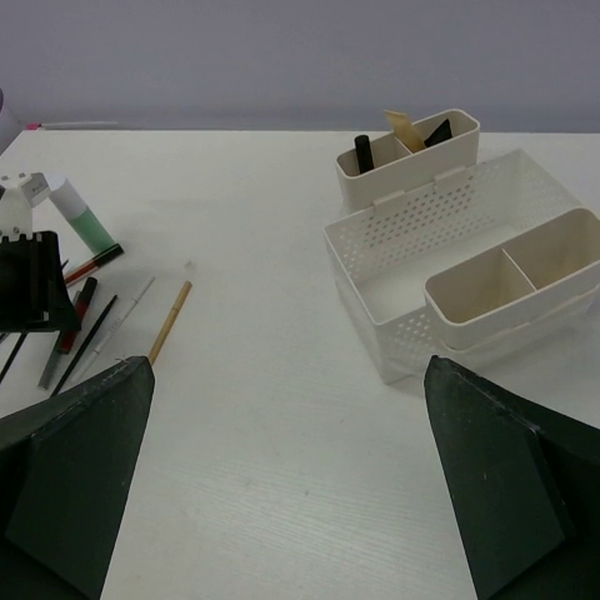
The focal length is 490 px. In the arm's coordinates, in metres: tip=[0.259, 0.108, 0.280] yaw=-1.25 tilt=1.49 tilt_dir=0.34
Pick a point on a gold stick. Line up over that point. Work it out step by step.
Gold stick: pixel (185, 288)
Where the gripper would land: (373, 542)
Offset right in the image ~ -0.189 m
Offset up in the image ~ 0.275 m
Image right, in the arm's axes = (cos(yaw), sin(yaw)) = (cos(-1.25), sin(-1.25)) = (0.315, -0.949)
Image up, in the arm's axes = (-sin(yaw), cos(yaw)) = (0.949, 0.315)
Move = offset right * image right + offset up * image up = -0.189 * (0.315, -0.949) + 0.275 * (0.949, 0.315) = (0.201, 0.266) m
New position = tip + move = (0.259, 0.108) + (0.201, 0.266) = (0.460, 0.374) m
Distance to move = sqrt(0.201**2 + 0.266**2) = 0.333 m
Lined up before moving (within 0.02 m)? 0.333 >= 0.02, so no
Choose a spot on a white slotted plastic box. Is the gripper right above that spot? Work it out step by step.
White slotted plastic box: pixel (388, 246)
Where the gripper would land: (373, 542)
Offset right in the image ~ 0.043 m
Offset up in the image ~ 0.259 m
Image right, in the arm's axes = (cos(yaw), sin(yaw)) = (cos(-1.25), sin(-1.25)) = (0.315, -0.949)
Image up, in the arm's axes = (-sin(yaw), cos(yaw)) = (0.949, 0.315)
Move = offset right * image right + offset up * image up = 0.043 * (0.315, -0.949) + 0.259 * (0.949, 0.315) = (0.259, 0.041) m
New position = tip + move = (0.259, 0.108) + (0.259, 0.041) = (0.518, 0.149) m
Distance to move = sqrt(0.259**2 + 0.041**2) = 0.262 m
Lined up (within 0.02 m)? 0.262 >= 0.02, so no
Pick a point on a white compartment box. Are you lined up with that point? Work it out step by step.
White compartment box: pixel (449, 236)
Where the gripper would land: (373, 542)
Offset right in the image ~ 0.105 m
Offset up in the image ~ 0.278 m
Image right, in the arm's axes = (cos(yaw), sin(yaw)) = (cos(-1.25), sin(-1.25)) = (0.315, -0.949)
Image up, in the arm's axes = (-sin(yaw), cos(yaw)) = (0.949, 0.315)
Move = offset right * image right + offset up * image up = 0.105 * (0.315, -0.949) + 0.278 * (0.949, 0.315) = (0.297, -0.012) m
New position = tip + move = (0.259, 0.108) + (0.297, -0.012) = (0.556, 0.096) m
Distance to move = sqrt(0.297**2 + (-0.012)**2) = 0.297 m
Lined up (within 0.02 m)? 0.297 >= 0.02, so no
